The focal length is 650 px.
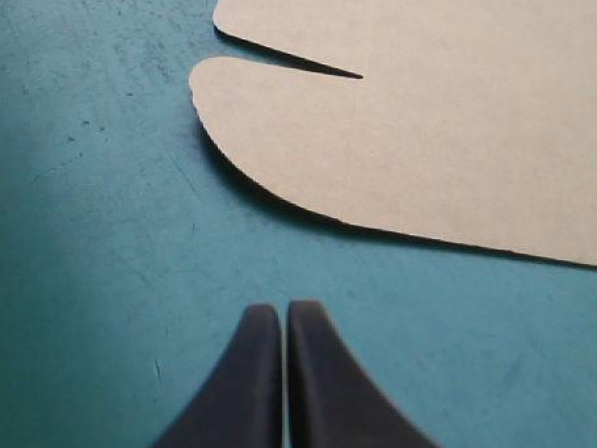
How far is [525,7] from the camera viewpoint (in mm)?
415

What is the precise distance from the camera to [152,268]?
29.7cm

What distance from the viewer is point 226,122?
349 mm

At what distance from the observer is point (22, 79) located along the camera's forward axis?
36.4 cm

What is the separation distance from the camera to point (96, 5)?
0.405m

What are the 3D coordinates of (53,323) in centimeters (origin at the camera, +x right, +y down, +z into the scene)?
(-10.5, 4.3, 28.0)

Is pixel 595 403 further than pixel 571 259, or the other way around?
pixel 571 259

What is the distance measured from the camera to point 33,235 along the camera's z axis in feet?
0.999

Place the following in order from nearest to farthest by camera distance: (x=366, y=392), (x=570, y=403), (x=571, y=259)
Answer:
(x=366, y=392), (x=570, y=403), (x=571, y=259)

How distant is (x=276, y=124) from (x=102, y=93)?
3.94 inches

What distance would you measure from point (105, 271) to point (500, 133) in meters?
0.216

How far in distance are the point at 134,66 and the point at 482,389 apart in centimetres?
25.4

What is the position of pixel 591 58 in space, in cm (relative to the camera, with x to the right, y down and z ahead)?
(17.3, -9.8, 38.8)

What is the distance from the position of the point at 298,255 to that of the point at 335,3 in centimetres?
19.2

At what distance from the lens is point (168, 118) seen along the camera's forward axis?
350mm

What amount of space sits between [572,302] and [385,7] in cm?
21.8

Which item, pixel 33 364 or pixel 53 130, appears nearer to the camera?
pixel 33 364

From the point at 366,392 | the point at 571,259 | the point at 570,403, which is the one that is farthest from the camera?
the point at 571,259

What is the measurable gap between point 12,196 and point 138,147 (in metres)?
0.066

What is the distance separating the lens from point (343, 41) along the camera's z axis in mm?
391

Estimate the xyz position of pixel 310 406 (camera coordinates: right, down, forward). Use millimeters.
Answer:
(1, 23, 84)

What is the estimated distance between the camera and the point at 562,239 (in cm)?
31.4
